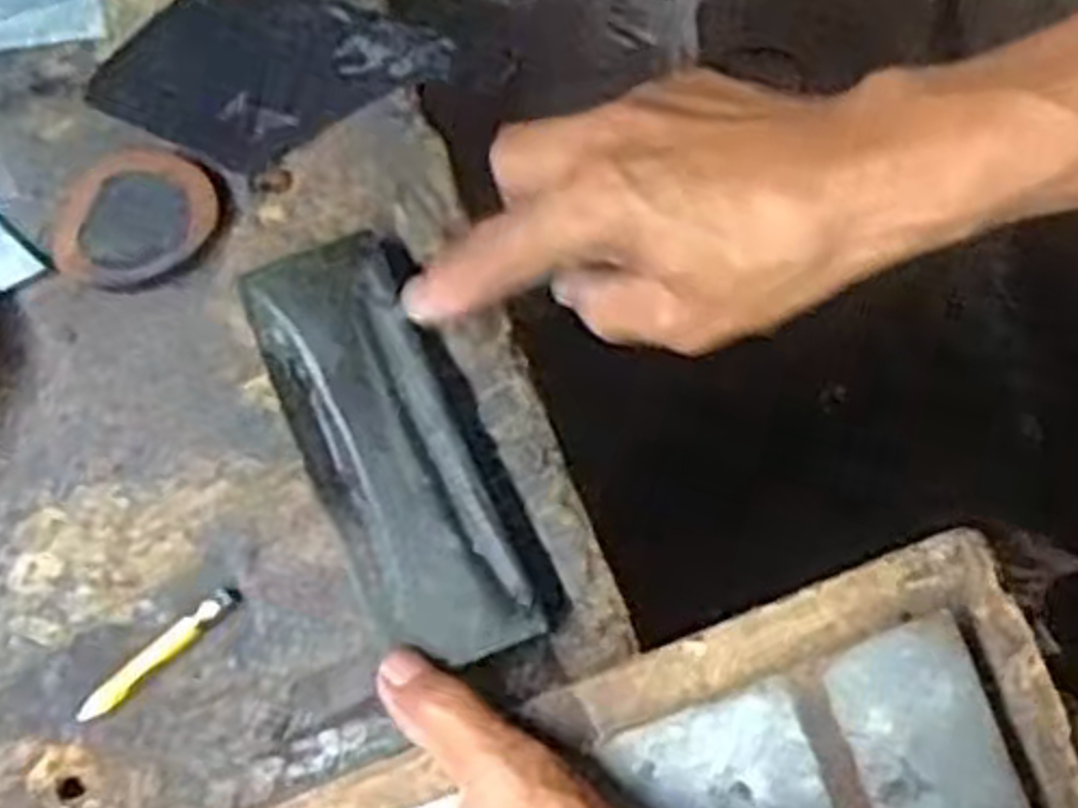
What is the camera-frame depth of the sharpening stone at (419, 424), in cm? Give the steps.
Opposite edges: (310, 248), (491, 660)
Actual size parallel to the image plane ≈ 14.8 cm
Apparent size = √((491 − 310)² + (660 − 248)²) = 450 px
Focal length ≈ 1360 px
Depth = focal length × actual size / apparent size = 1360 × 14.8 / 450 = 44.7 cm
